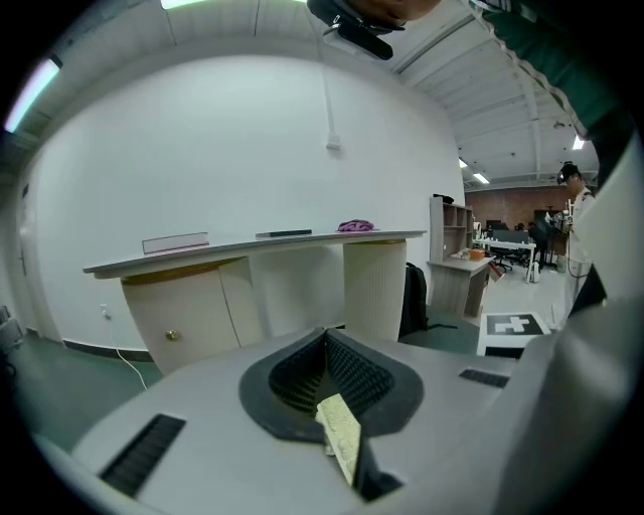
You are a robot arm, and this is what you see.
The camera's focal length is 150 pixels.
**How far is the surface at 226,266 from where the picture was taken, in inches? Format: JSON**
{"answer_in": 13.2}

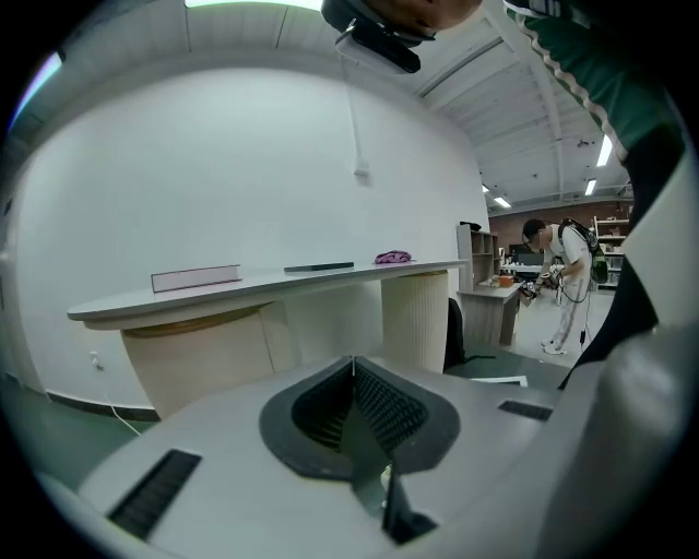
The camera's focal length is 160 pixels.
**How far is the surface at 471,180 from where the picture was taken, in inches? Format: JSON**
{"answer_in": 58.6}

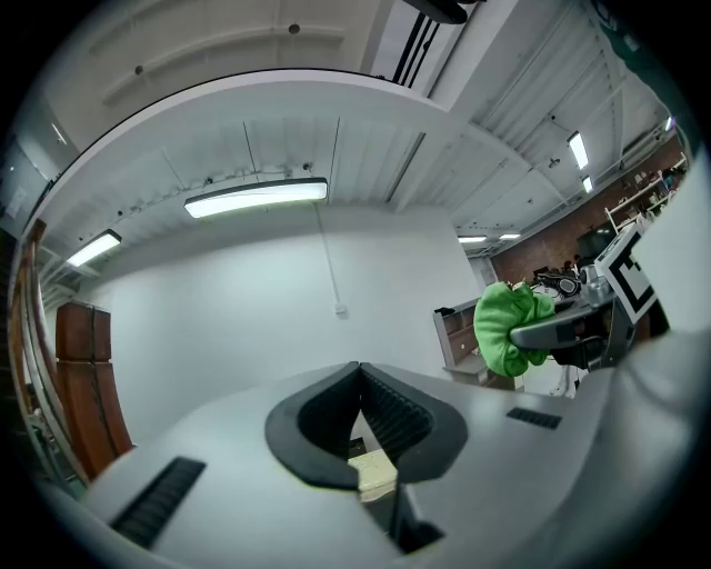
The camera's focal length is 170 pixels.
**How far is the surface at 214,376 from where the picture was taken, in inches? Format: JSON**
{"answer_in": 43.8}

